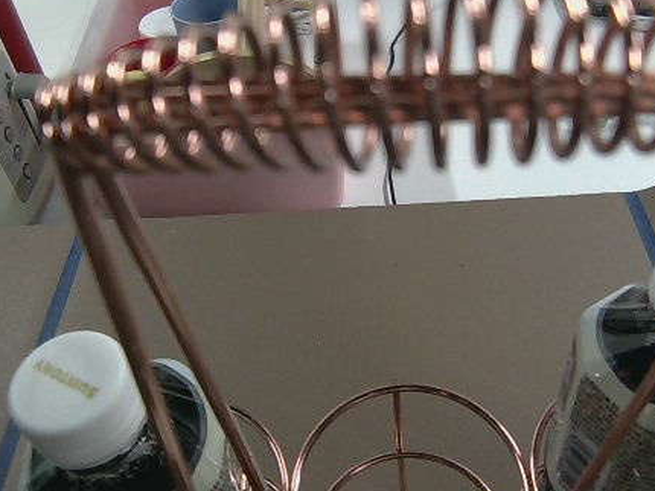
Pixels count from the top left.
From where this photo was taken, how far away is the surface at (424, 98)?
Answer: around 75 millimeters
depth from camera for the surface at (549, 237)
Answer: around 483 millimeters
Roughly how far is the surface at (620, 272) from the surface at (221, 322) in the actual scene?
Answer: around 262 millimeters
